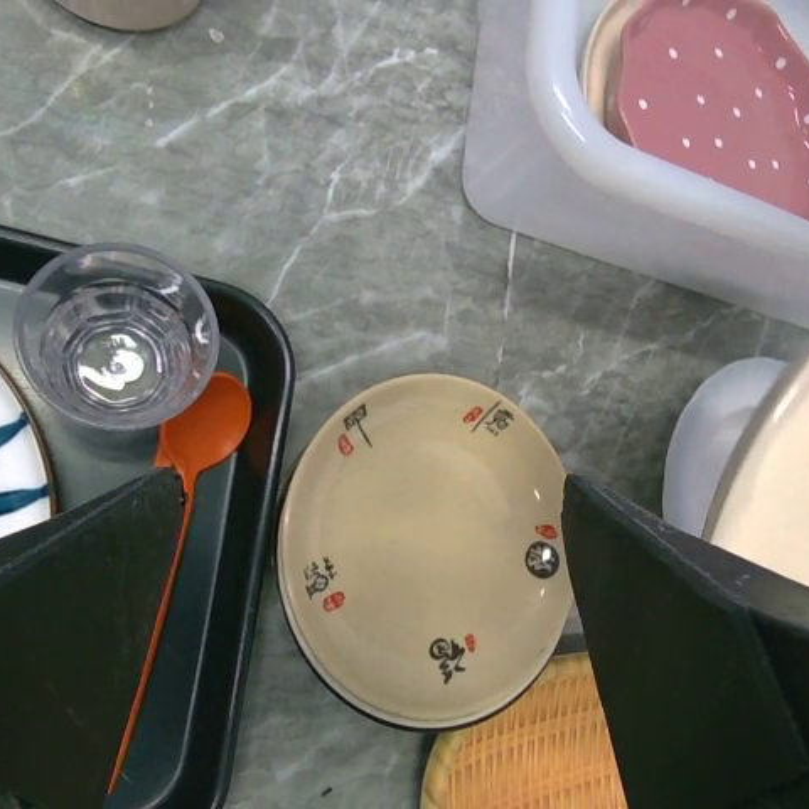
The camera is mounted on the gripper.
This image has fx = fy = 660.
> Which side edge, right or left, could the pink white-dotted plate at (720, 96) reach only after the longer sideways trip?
Left.
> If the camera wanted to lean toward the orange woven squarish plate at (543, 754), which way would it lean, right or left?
Right.
